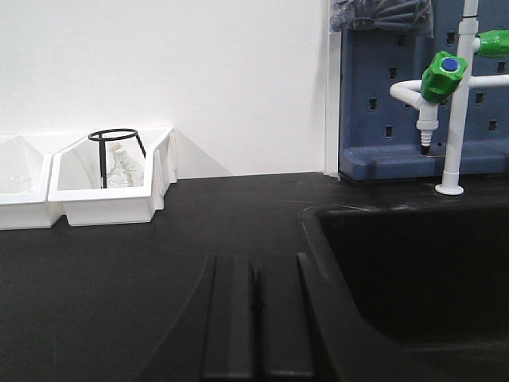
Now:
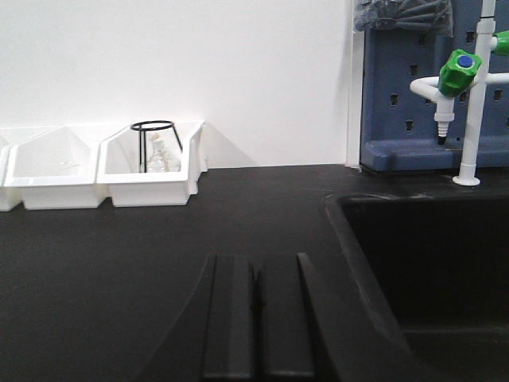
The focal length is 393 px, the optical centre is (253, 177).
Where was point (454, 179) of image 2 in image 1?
[437, 188]
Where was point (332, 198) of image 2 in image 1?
[310, 211]
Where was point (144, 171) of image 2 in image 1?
[103, 186]
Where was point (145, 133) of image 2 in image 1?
[105, 143]
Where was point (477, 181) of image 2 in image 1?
[461, 190]
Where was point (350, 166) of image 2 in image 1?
[328, 174]
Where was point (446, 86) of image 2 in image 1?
[429, 91]
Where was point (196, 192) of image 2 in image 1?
[162, 207]
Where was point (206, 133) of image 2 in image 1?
[175, 141]
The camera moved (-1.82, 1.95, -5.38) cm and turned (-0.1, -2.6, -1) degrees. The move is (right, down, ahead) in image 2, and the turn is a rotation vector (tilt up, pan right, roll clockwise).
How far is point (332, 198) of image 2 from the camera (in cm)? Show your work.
In image 1: (310, 211)
Lens distortion: small
With the camera's turn undone = (310, 211) rotated by (0.1, 2.6, 1) degrees = (328, 212)
Shift in y = 212 - 198 = 14 px
Pixels from centre = 212 - 177 = 35 px
Depth = (focal length × move down - pixels from centre × move ahead) / shift = (393 × 1.95 - 35 × (-5.38)) / 14 = (766.35 - (-188.3)) / 14 = 954.65 / 14 = 68.2 cm
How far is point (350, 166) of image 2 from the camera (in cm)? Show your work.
In image 1: (328, 174)
Lens distortion: small
With the camera's turn undone = (328, 174) rotated by (0.1, 2.6, 1) degrees = (347, 175)
Shift in y = 175 - 166 = 9 px, too small to triangulate
Estimated depth ≈ 85.1 cm
